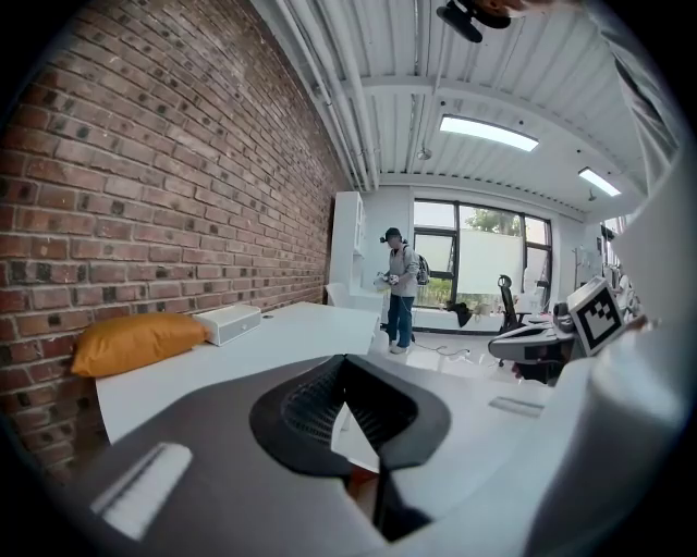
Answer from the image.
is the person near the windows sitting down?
no, they're standing up.
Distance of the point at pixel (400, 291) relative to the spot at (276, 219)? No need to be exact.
5 feet or so.
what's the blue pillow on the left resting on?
it's orange, not blue, and it's on a white table
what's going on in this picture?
a fisheye view past a dark gripper shows a bright room with a brick wall, white tables, an orange cushion and someone in a cap standing near big windows.
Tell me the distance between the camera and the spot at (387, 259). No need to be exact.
That's 10 feet.
